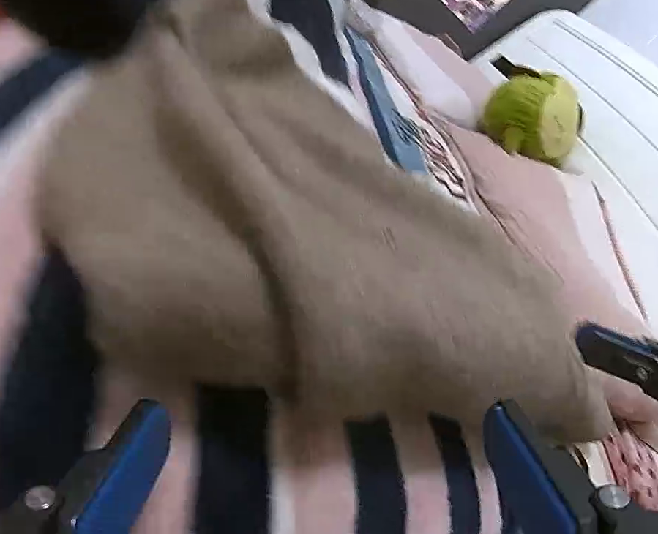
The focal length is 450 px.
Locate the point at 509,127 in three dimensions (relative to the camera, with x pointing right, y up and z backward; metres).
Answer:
(0.367, 0.287, -0.835)

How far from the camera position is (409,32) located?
123.8 cm

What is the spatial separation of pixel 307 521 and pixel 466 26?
69.17 inches

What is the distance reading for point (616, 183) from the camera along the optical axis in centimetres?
91.6

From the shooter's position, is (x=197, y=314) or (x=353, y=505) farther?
(x=353, y=505)

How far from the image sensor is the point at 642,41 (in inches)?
43.74

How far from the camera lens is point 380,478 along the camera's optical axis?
0.170 metres

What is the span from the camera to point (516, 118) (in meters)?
0.831

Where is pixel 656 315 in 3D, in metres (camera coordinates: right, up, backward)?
(0.664, -0.092, -0.728)

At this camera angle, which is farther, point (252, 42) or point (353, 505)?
point (252, 42)

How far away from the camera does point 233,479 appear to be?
0.136 meters

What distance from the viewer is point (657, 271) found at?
0.761m

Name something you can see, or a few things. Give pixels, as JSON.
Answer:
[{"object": "sweater", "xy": [271, 228]}]

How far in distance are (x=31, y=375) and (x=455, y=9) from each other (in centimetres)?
203.2

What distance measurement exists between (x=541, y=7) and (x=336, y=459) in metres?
1.810

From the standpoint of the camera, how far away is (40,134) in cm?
16.6

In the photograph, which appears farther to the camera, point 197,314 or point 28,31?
point 28,31

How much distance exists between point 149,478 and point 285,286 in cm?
7.0
